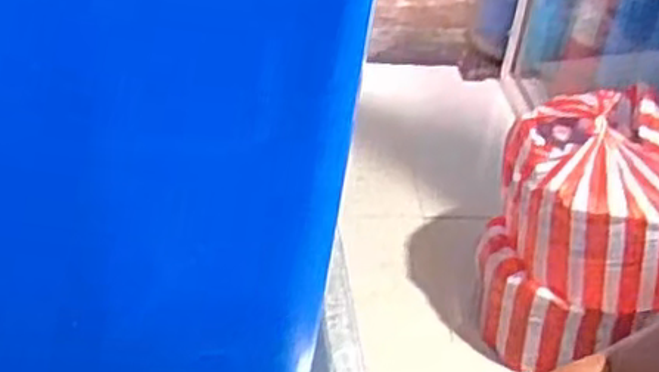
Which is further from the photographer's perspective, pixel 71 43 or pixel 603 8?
pixel 603 8

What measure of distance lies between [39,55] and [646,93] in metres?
1.438

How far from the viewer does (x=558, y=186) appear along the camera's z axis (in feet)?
5.278

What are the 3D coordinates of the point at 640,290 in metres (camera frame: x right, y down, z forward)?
(0.542, 0.181, 1.675)

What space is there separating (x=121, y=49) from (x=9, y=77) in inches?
2.20

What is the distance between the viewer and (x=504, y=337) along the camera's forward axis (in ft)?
6.040

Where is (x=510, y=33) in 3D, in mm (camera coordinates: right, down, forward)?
(514, -432, 2733)

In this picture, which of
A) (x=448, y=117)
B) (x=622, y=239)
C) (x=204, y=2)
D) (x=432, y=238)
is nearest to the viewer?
(x=204, y=2)

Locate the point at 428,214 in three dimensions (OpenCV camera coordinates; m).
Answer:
(0.223, 0.065, 2.161)

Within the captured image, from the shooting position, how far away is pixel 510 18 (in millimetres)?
2756

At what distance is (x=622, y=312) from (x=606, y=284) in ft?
0.364

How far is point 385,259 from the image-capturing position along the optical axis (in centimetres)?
206.6

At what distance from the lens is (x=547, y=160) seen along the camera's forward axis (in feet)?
5.392

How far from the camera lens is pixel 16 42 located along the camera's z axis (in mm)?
426

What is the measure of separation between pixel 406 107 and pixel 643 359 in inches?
34.55

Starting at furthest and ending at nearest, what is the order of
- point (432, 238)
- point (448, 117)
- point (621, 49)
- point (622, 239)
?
point (621, 49), point (448, 117), point (432, 238), point (622, 239)

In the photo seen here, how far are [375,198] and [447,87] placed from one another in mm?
573

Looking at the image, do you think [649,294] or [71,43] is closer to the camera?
[71,43]

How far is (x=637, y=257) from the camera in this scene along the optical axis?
1599 mm

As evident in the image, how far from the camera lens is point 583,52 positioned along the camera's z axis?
8.739ft

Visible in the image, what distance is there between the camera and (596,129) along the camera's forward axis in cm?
164.8

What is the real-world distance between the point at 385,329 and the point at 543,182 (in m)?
0.418

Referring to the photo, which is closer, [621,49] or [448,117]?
[448,117]
